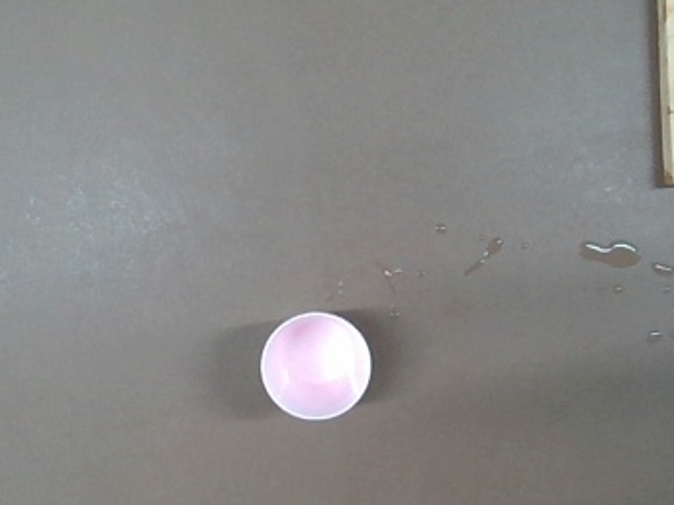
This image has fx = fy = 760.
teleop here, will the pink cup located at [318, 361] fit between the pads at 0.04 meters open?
No.
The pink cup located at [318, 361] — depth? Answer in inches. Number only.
24.2
